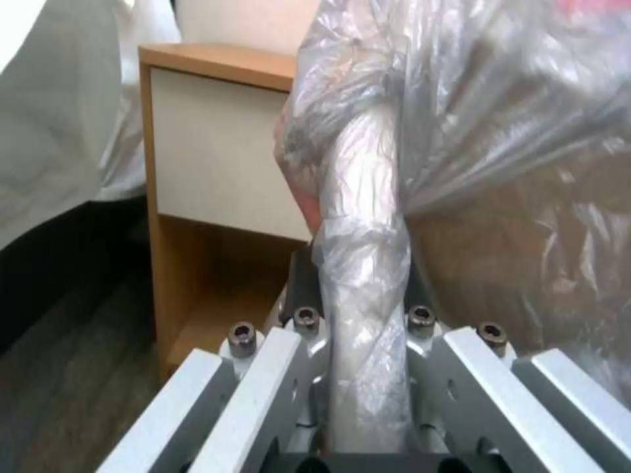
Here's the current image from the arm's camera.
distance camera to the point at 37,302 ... 38 cm
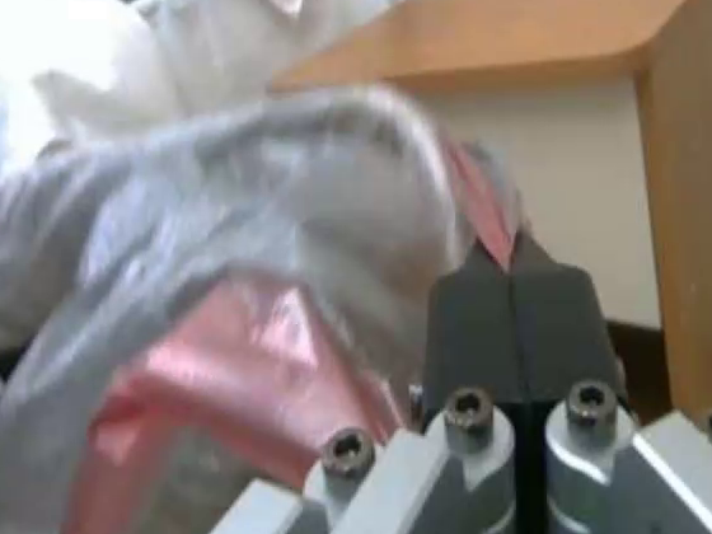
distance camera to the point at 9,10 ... 50 cm
